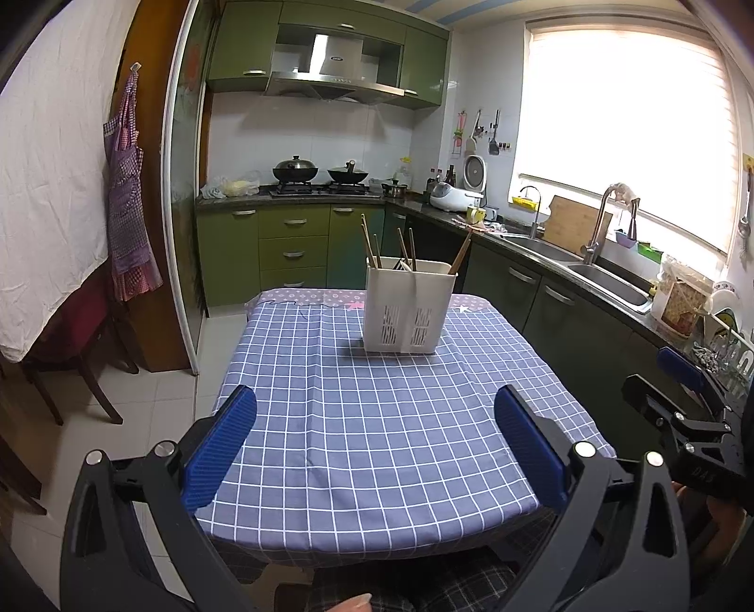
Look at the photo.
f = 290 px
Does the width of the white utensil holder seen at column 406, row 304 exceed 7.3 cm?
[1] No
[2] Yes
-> 2
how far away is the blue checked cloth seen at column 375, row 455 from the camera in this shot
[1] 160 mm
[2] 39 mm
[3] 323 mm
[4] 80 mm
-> 3
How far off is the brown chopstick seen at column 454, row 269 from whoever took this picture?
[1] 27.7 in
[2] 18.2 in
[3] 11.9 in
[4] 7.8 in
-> 2
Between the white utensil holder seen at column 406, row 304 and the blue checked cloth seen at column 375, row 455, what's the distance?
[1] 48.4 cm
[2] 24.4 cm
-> 2
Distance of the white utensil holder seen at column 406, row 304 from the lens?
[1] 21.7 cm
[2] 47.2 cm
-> 2
